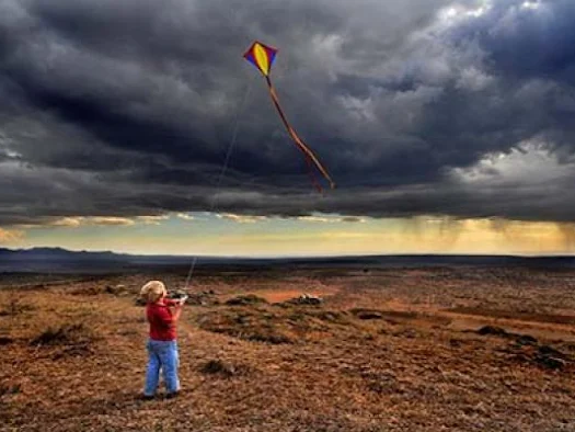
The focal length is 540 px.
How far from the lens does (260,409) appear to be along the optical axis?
9.79 meters

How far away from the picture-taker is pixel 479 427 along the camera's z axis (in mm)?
9125

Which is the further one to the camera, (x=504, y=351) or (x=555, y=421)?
(x=504, y=351)

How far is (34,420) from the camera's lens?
31.3 feet

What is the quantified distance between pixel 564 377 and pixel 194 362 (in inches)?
345

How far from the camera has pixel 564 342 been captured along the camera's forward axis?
59.4 feet

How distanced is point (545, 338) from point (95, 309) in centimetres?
1743

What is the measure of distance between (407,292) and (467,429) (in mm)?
30846

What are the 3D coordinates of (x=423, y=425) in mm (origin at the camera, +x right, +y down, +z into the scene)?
(2307, 3563, 9190)

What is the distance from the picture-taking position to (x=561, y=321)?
81.7ft

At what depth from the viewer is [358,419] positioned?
9.34m

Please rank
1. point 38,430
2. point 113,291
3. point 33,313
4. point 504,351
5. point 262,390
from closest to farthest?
point 38,430
point 262,390
point 504,351
point 33,313
point 113,291

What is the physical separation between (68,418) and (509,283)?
50446 millimetres

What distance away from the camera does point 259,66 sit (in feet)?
44.3

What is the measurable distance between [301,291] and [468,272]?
39.8m

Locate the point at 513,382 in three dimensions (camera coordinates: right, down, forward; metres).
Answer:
(5.01, 3.69, 11.97)

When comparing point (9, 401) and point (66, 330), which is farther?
point (66, 330)

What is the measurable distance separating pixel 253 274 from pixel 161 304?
53705 millimetres

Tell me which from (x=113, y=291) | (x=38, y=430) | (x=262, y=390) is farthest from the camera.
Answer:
(x=113, y=291)

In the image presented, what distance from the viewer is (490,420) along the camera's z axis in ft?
30.9

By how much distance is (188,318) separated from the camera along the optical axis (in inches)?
819

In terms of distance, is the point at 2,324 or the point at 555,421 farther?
the point at 2,324

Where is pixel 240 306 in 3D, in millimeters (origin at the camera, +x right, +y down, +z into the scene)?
(-2133, 4106, 24801)
